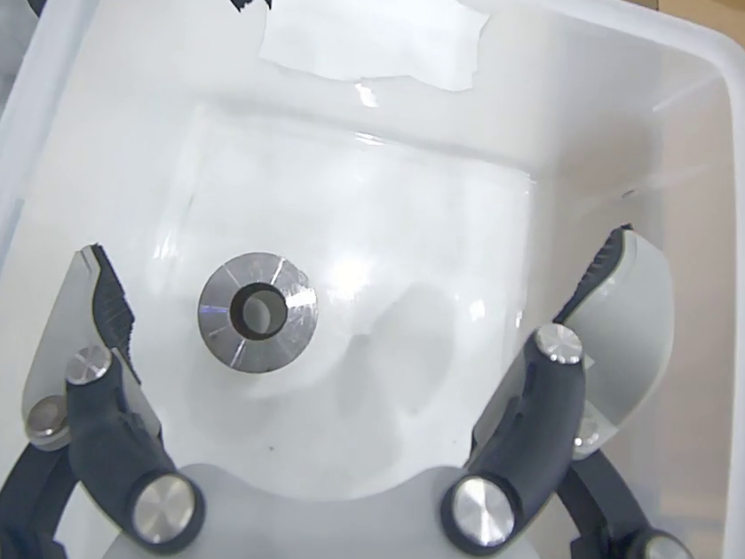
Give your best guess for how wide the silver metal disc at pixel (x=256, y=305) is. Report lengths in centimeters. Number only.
3.8

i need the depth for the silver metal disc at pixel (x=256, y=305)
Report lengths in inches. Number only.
5.5

